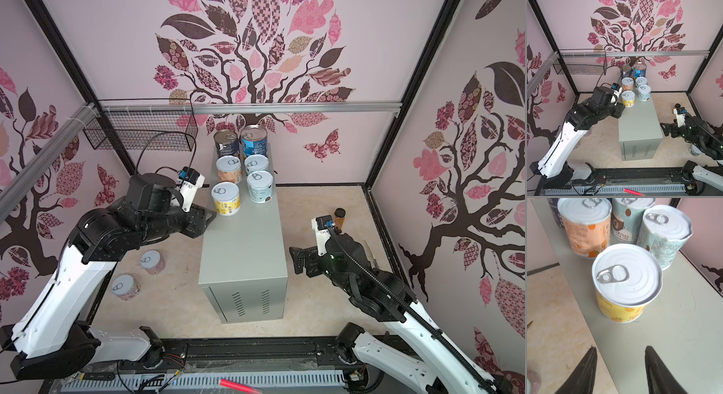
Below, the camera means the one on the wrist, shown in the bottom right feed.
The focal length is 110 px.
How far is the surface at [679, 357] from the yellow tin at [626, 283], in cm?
11.5 cm
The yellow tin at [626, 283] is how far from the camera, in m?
0.111 m
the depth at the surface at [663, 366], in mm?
73 mm
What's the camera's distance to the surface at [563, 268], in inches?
6.9 in
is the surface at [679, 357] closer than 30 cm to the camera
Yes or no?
Yes
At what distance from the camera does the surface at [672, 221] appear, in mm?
162 mm
